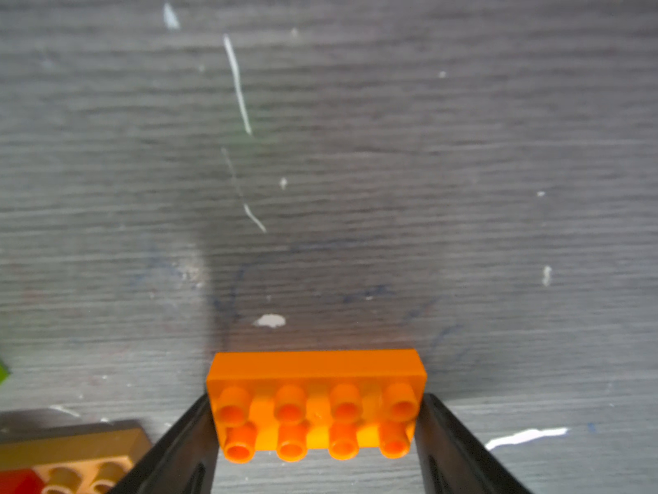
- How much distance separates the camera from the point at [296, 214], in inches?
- approximately 2.6 in
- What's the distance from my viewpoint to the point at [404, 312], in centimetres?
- approximately 7.8 cm
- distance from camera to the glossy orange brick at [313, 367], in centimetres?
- approximately 8.0 cm
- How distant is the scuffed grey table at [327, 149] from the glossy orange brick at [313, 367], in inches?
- approximately 2.2 in
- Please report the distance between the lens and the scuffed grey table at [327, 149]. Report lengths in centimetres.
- approximately 6.1 cm
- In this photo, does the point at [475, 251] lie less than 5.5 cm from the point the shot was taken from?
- no
